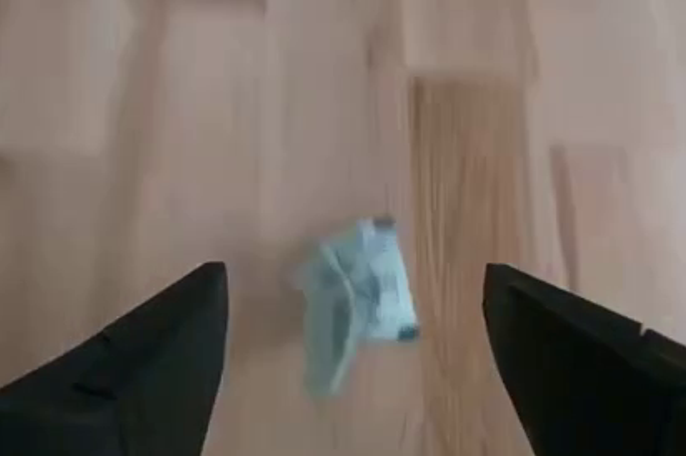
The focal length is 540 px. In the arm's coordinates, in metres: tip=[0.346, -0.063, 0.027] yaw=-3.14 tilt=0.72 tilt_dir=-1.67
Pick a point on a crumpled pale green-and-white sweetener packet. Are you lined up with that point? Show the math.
Crumpled pale green-and-white sweetener packet: pixel (355, 295)
Going straight down, the gripper lands at: (337, 310)
Error right in the image: about 0.005 m
Error up in the image: about 0.004 m
Image right, in the arm's axes = (cos(yaw), sin(yaw)) = (cos(-3.14), sin(-3.14)) = (-1.000, -0.002)
Image up, in the arm's axes = (-sin(yaw), cos(yaw)) = (0.002, -1.000)
Move = error right * image right + error up * image up = 0.005 * (-1.000, -0.002) + 0.004 * (0.002, -1.000) = (-0.005, -0.004) m
New position = tip + move = (0.346, -0.063) + (-0.005, -0.004) = (0.341, -0.067) m
Length of the move = sqrt((-0.005)^2 + (-0.004)^2) = 0.006 m
Lined up (within 0.02 m)? 0.006 < 0.02, so yes
